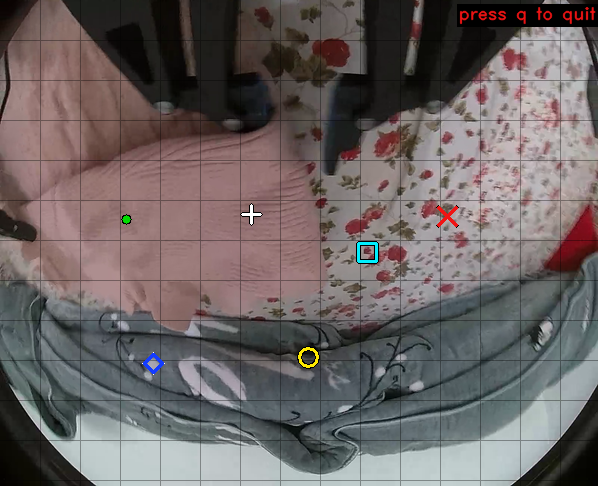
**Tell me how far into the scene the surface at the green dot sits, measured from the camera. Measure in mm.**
107 millimeters

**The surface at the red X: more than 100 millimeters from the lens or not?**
yes

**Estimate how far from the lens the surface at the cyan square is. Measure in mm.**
215 millimeters

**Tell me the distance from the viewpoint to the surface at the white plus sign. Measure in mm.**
108 millimeters

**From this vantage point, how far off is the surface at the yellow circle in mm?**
265 millimeters

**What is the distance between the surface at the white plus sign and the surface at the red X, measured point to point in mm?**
181 millimeters

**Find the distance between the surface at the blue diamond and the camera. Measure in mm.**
227 millimeters

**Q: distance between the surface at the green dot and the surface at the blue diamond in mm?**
250 millimeters

